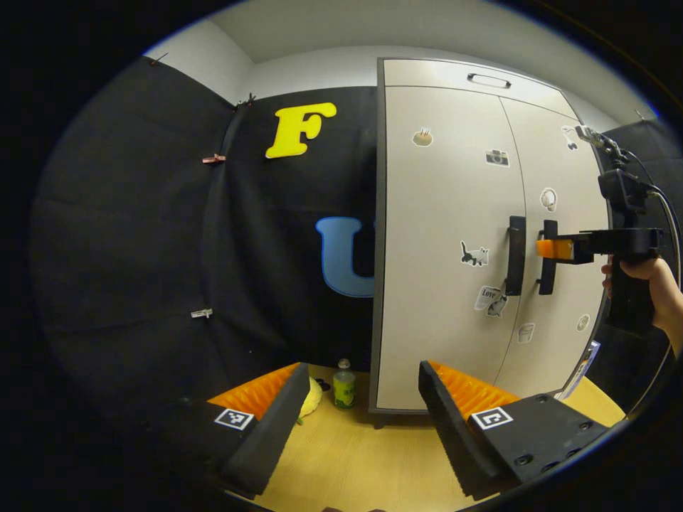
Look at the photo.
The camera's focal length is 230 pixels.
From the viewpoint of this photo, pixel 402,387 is 39.6 centimetres away.
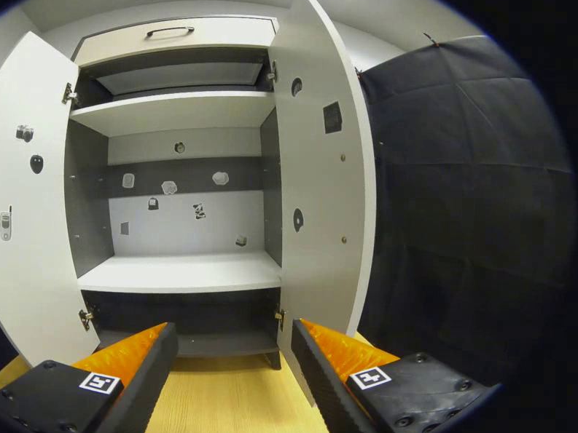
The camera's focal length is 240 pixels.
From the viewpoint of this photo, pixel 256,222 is 75.7 centimetres away.
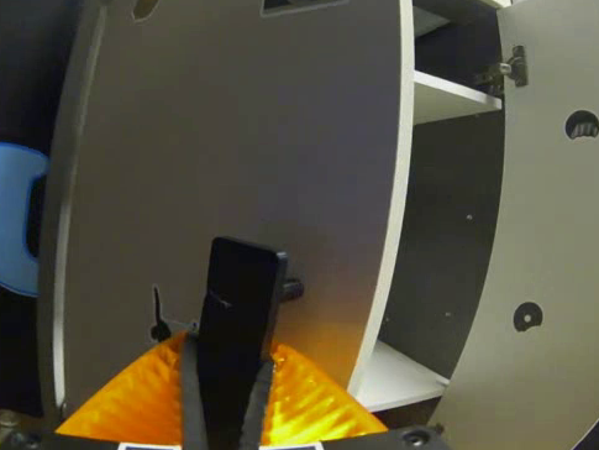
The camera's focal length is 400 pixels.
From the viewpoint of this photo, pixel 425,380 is 53.3 centimetres away.
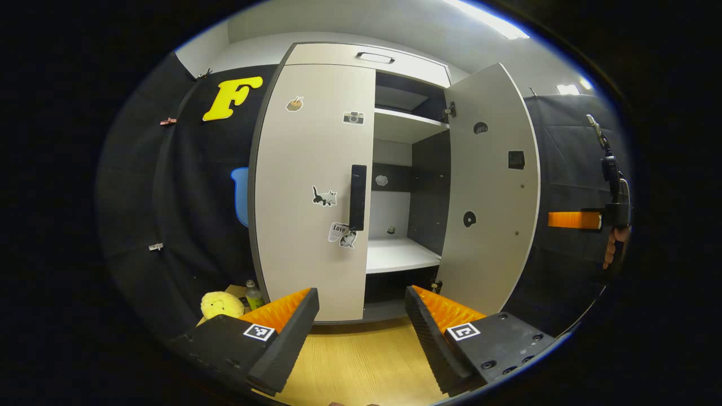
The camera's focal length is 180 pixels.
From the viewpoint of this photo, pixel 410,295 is 12.8 centimetres away.
